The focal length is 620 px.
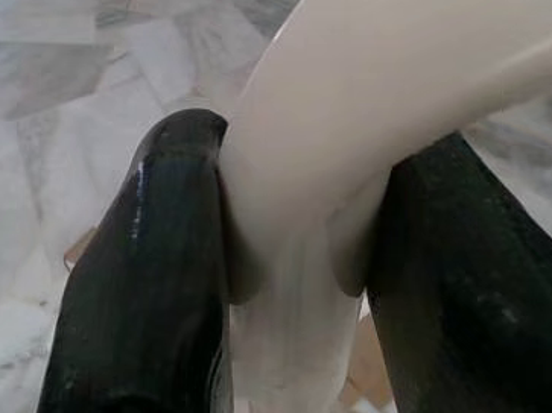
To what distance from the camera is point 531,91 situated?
0.287ft

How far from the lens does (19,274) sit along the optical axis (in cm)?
98.8

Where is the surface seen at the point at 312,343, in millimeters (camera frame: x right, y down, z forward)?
(5, 21, 98)

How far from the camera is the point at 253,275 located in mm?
77

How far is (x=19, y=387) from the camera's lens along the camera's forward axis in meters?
0.86

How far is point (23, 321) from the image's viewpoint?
93.0 cm

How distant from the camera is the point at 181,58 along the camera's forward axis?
140.0 centimetres

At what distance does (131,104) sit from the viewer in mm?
1284

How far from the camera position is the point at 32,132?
1231mm

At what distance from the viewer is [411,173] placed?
0.07m
